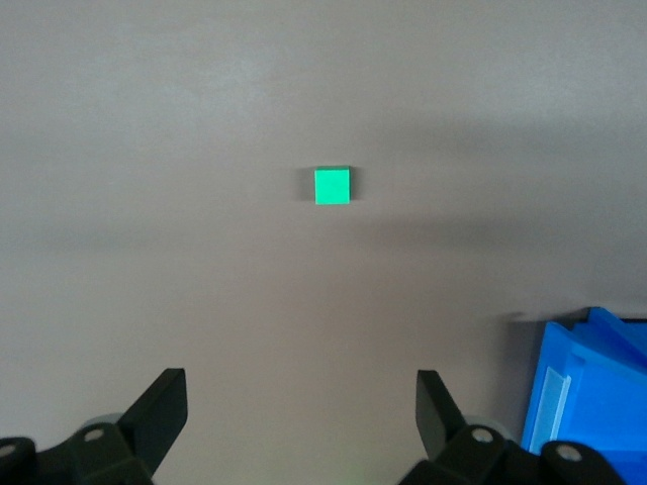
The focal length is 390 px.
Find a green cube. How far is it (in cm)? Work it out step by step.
Pixel: (331, 179)
Opposite edges: (332, 167), (332, 204)
Span in pixels = 204 − 167 = 37 px
Real span ≈ 3.8 cm
Distance = focal length × real span / span in pixels = 390 × 3.8 / 37 = 40.1 cm
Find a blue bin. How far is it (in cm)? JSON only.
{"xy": [589, 389], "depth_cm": 50.6}
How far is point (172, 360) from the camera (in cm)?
51.5
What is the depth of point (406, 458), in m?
0.555
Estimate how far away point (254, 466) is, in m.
0.571
